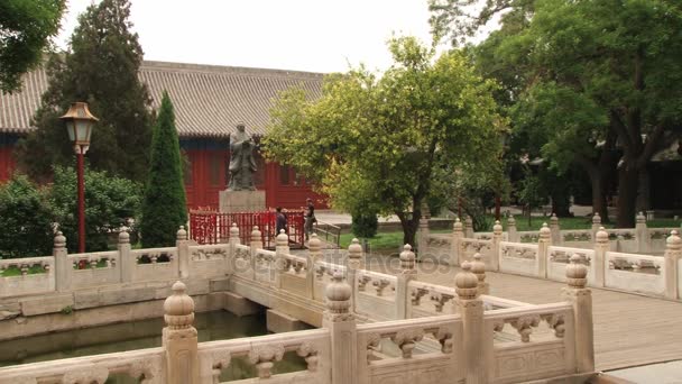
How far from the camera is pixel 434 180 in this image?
1625cm

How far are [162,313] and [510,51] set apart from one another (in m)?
12.1

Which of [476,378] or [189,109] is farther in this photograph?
[189,109]

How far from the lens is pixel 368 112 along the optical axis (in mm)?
14375

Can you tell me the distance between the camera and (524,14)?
22.7 meters

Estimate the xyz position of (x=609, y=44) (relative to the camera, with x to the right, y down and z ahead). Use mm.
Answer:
(6802, -3735, 16312)

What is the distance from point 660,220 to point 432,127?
16.5 metres

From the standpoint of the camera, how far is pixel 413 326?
568 centimetres

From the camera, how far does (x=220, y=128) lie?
3009 cm

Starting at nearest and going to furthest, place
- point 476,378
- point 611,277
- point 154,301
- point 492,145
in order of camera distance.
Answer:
point 476,378
point 611,277
point 154,301
point 492,145

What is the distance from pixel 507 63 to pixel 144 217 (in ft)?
41.3

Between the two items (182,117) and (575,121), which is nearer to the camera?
(575,121)

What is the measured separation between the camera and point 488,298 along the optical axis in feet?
22.5

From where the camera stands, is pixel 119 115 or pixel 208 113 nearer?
pixel 119 115

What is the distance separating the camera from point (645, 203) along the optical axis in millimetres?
28938

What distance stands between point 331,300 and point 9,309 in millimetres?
8494

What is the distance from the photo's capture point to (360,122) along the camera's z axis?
14.0 m

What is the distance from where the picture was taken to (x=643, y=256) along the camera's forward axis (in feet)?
33.5

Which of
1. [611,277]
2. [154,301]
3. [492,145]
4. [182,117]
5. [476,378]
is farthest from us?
[182,117]

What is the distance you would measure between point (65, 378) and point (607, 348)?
551cm

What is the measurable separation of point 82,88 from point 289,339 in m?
15.7

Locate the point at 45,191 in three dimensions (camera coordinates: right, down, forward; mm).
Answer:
(-6476, -12, 14117)

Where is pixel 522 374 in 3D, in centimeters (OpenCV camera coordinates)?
(170, 171, 605)
